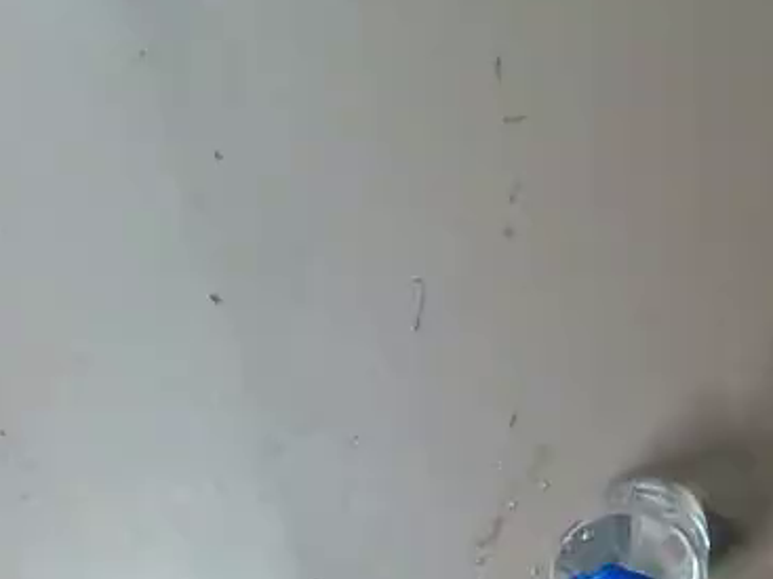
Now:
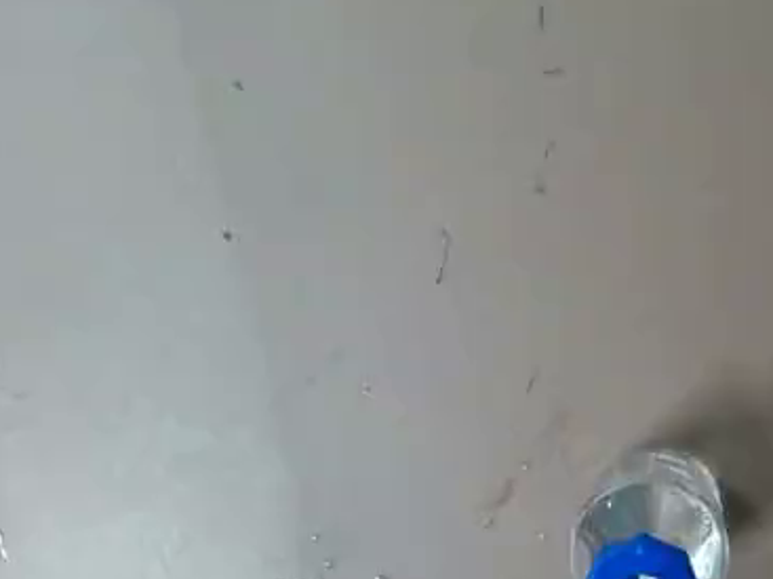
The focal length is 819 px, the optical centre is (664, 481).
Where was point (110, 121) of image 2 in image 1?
[97, 197]
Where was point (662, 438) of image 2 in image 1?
[644, 467]
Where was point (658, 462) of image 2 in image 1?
[635, 491]
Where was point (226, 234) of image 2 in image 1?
[211, 297]
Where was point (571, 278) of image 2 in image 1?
[543, 316]
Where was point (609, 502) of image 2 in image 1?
[585, 534]
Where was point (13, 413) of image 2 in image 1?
[23, 481]
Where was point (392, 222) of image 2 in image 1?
[367, 273]
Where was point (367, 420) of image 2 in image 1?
[356, 466]
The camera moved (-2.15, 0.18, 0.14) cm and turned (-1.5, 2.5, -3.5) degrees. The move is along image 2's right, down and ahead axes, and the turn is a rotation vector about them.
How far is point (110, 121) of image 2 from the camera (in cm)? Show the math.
In image 1: (97, 197)
Lens distortion: small
With the camera's turn undone = (97, 197) rotated by (1.5, -2.5, 3.5) degrees = (56, 126)
Shift in x = 56 - 110 = -54 px
Pixels from centre = 56 - 664 = -608 px
Depth = (focal length * move right - pixels from centre * move ahead) / shift = (819 * (-2.15) - (-608) * 0.14) / (-54) = (-1760.85 - (-85.12)) / (-54) = -1675.73 / (-54) = 31.0 cm
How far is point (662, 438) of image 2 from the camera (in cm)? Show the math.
In image 1: (644, 467)
Lens distortion: small
With the camera's turn undone = (644, 467) rotated by (1.5, -2.5, 3.5) degrees = (610, 443)
Shift in x = 610 - 662 = -52 px
Pixels from centre = 610 - 664 = -54 px
Depth = (focal length * move right - pixels from centre * move ahead) / shift = (819 * (-2.15) - (-54) * 0.14) / (-52) = (-1760.85 - (-7.56)) / (-52) = -1753.29 / (-52) = 33.7 cm
